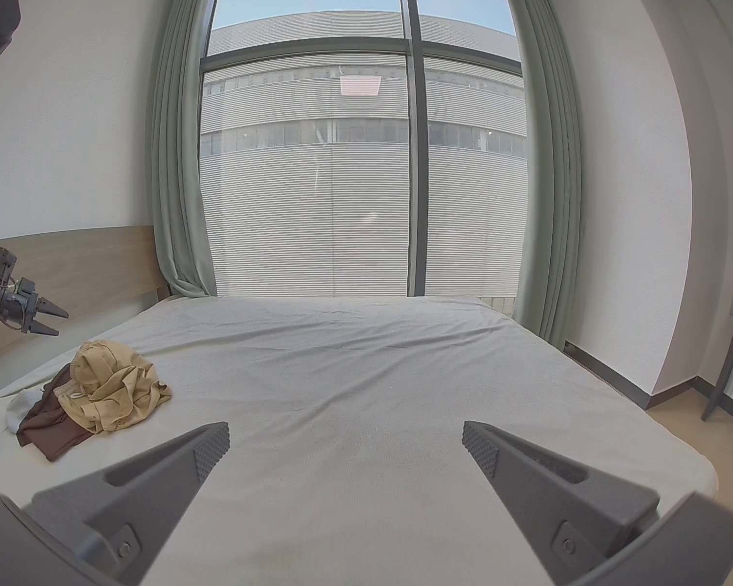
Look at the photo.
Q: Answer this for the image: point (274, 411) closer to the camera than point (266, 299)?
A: Yes.
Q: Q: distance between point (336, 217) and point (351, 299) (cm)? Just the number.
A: 52
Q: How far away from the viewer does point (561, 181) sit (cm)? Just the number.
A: 130
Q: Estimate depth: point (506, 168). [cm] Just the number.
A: 142
